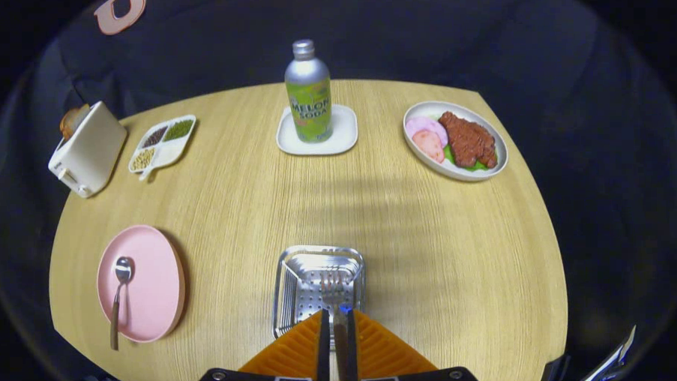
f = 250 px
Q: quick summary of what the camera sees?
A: A gripper with orange fingers is over a wooden table set with dishes, utensils, food, a drink bottle and a white toaster.
Q: How far from the camera would you say the white coaster at <345, 139> is (cm)?
A: 41.3 centimeters
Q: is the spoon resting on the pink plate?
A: Yes, it's on the plate.
Q: Depth of the metal cutlery holder at <295, 289> from the viewer (cm)?
A: 26.7 centimeters
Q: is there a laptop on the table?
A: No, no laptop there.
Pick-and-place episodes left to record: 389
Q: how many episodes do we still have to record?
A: There are 389 episodes left to record.
Q: Using depth, how far is the pink plate at <154, 289> from the fork at <331, 289> (cm)?
A: 27.2 centimeters
